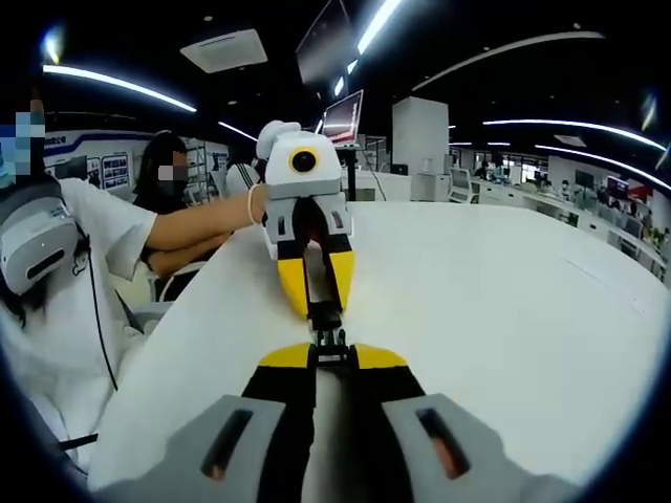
### distance from camera to point (409, 188)? No need to be exact. Say it as you would aloud.
two thousand ninety-four millimetres

### distance from camera to point (344, 356)? No need to be exact. Say it as you would aloud.
one hundred twenty-four millimetres

### distance from camera to point (235, 180)? No need to be exact. Say it as you would aloud.
one thousand three hundred eight millimetres

### distance from camera to point (247, 256)? No need to be exact. Say it as you would aloud.
two hundred eighty-one millimetres

